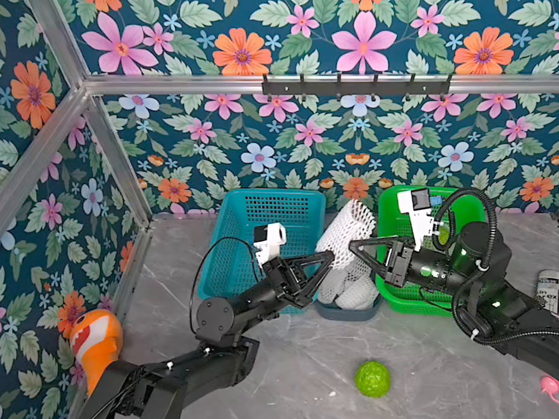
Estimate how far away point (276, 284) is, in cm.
65.8
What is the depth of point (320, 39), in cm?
88.7
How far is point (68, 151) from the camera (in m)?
0.936
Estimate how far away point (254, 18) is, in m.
0.851
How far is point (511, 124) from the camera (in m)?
1.050
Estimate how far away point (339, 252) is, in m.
0.690
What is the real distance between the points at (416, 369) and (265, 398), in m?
0.324
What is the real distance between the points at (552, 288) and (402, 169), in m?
0.466
